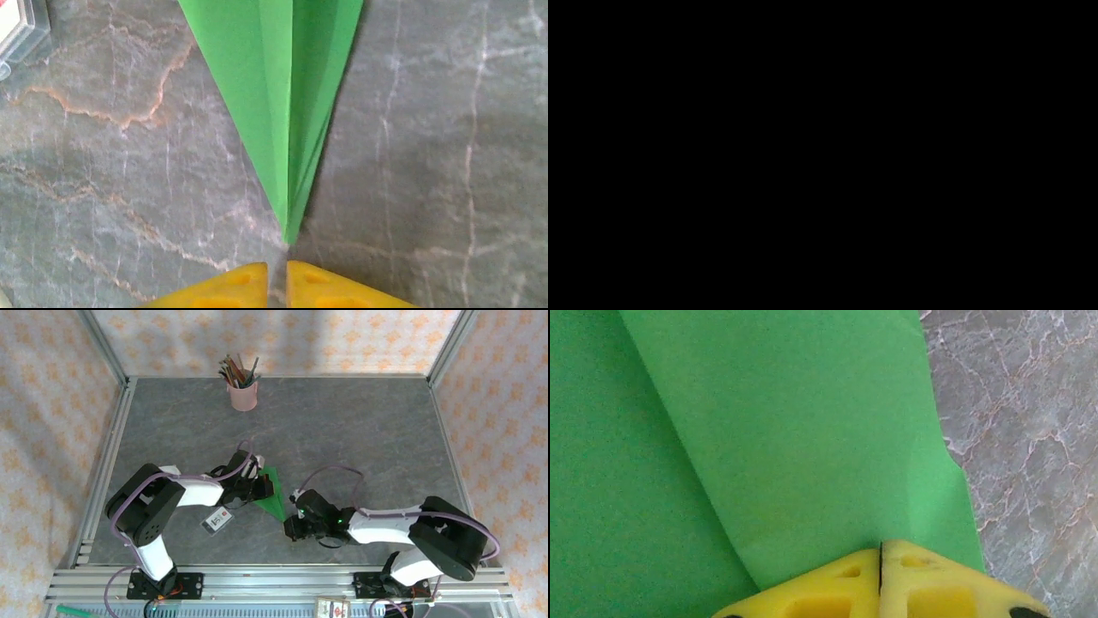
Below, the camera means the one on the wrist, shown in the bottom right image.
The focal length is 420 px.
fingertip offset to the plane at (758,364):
Left: 0.021 meters, up: 0.048 meters, back: 0.004 meters
